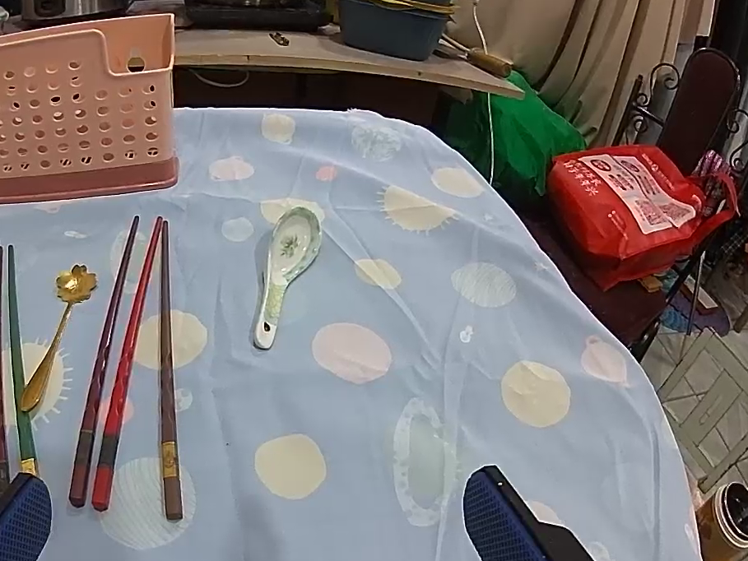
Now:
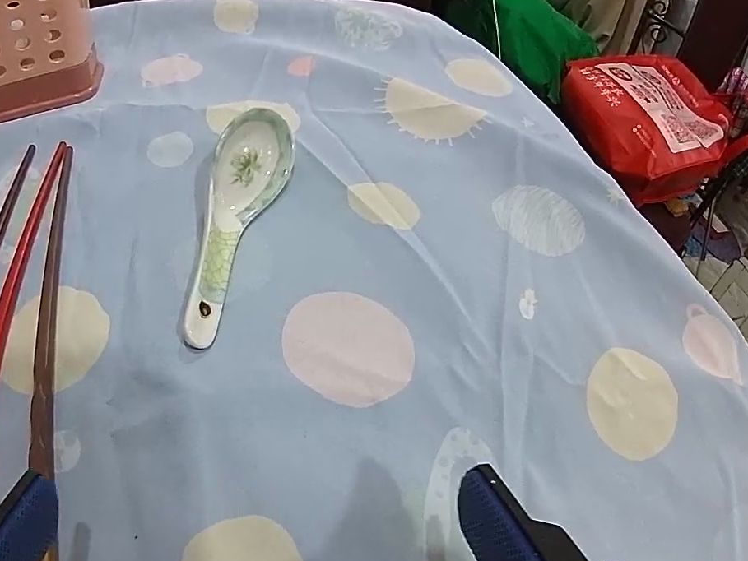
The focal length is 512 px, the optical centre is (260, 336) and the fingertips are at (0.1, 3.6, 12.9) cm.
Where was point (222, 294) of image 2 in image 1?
[277, 320]
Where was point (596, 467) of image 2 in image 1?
[509, 430]
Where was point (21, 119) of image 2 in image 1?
[124, 195]
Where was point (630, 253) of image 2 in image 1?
[548, 305]
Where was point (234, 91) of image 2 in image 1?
[279, 190]
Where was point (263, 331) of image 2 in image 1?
[302, 341]
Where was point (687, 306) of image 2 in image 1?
[586, 337]
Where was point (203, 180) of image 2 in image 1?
[262, 252]
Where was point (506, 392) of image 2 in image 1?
[447, 382]
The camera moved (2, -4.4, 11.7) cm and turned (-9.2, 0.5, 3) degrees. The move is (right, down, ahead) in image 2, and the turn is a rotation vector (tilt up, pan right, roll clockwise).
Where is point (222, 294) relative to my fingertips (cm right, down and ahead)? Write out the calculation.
In image 1: (277, 320)
Lens distortion: small
With the camera's turn undone = (277, 320) rotated by (9.2, -0.5, -3) degrees = (270, 236)
Parallax in y = 236 - 294 = -58 px
Pixels from centre = 236 - 336 = -100 px
Depth = (focal length × move down - pixels from centre × move ahead) / parallax = (512 × (-4.4) - (-100) × 11.7) / (-58) = (-2252.8 - (-1170)) / (-58) = -1082.8 / (-58) = 18.7 cm
Right of the camera = (x - centre x) × depth / focal length = (222 - 260) × 18.7 / 512 = -1.4 cm
Down from the camera = (y - centre y) × depth / focal length = (294 - 336) × 18.7 / 512 = -1.5 cm
Offset = (right, down, depth) - fingertips = (-1.4, -1.5, 18.7) - (0.1, 3.6, 12.9) = (-1.5, -5.1, 5.8) cm
Is that point where the fingertips would close? no
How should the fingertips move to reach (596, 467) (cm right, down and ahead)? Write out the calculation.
In image 1: (509, 430)
Lens distortion: too large to triangulate
Estimated depth ≈ 14.5 cm
Right of the camera ≈ 11.6 cm
Down from the camera ≈ 4.6 cm
Offset = (right, down, depth) - fingertips = (11.6, 4.6, 14.5) - (0.1, 3.6, 12.9) = (11.5, 1.0, 1.6) cm
Is that point where the fingertips would close? no
